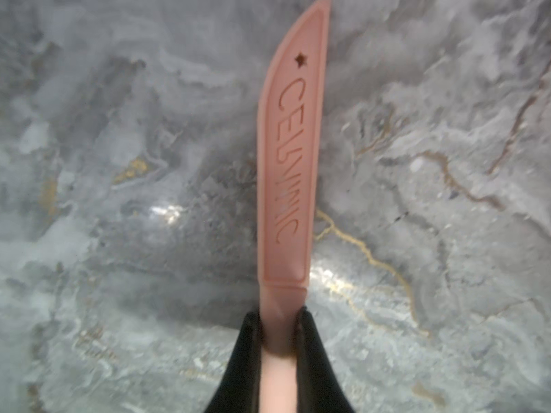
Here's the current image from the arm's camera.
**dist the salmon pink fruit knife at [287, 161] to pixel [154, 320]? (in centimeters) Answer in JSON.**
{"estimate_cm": 8.0}

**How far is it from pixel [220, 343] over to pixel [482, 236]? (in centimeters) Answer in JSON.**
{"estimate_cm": 12.0}

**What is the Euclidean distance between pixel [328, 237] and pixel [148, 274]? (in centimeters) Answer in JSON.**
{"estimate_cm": 7.0}

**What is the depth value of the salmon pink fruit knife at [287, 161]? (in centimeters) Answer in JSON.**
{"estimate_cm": 7.5}

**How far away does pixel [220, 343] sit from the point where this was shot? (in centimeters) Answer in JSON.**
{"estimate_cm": 10.3}

